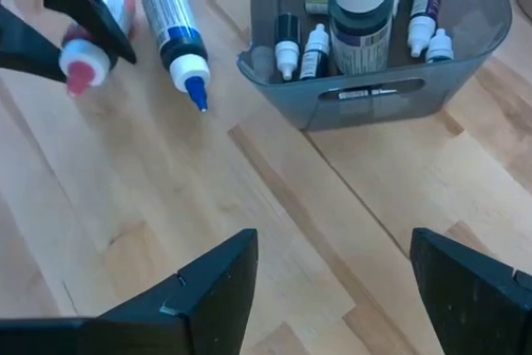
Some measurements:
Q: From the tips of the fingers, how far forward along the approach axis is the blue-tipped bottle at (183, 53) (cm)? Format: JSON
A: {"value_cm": 17.1}
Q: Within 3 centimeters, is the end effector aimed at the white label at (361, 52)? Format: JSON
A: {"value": false}
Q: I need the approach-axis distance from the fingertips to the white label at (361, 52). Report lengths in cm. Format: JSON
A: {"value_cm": 11.9}
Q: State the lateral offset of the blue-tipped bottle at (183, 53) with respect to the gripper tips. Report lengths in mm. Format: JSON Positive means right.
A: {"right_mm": -103}
